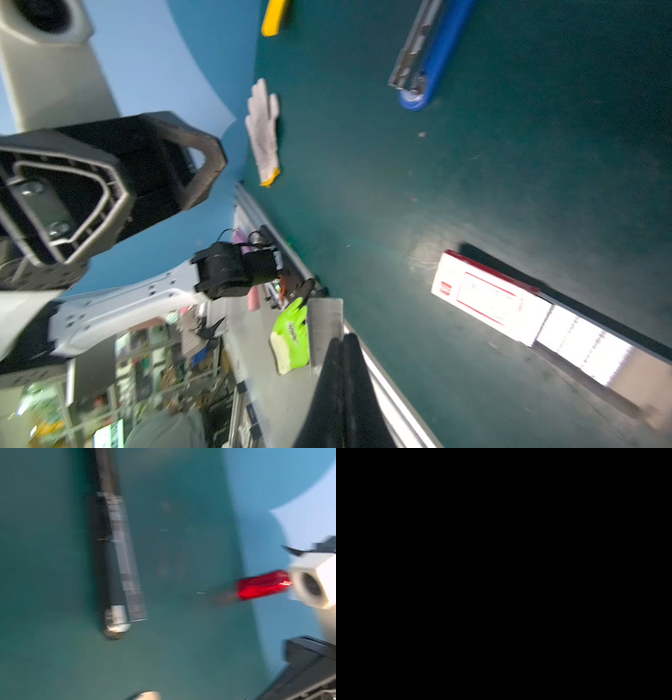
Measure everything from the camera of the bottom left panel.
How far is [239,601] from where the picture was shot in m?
0.637

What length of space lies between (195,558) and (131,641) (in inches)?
8.02

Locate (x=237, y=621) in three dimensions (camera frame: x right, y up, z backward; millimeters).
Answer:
(149, -95, -607)

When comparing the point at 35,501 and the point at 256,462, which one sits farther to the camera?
the point at 256,462

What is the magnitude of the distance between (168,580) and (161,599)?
33 millimetres

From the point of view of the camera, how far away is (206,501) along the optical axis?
604mm

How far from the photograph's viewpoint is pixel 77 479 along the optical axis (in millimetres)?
353

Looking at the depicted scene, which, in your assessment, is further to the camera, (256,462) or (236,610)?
(256,462)

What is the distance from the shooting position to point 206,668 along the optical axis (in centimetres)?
47.8

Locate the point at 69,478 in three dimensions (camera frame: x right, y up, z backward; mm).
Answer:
(-100, 94, -345)

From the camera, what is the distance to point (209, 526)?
59.0 centimetres

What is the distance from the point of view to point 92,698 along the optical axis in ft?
1.021

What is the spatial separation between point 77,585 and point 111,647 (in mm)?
72

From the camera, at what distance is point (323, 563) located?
172 millimetres

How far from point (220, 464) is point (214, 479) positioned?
0.069 metres

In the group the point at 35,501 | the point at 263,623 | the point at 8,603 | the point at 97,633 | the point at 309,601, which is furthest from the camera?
the point at 263,623

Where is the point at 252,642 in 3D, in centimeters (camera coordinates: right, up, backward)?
(19.7, -14.9, -65.4)

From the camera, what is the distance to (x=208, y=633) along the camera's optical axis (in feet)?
1.651

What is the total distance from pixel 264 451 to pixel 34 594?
1.914 feet

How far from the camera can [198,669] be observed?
458 mm

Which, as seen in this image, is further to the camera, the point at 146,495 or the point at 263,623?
the point at 263,623

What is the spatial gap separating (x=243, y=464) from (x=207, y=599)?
0.353m

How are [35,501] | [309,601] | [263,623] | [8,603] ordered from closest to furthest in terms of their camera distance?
[309,601] < [8,603] < [35,501] < [263,623]
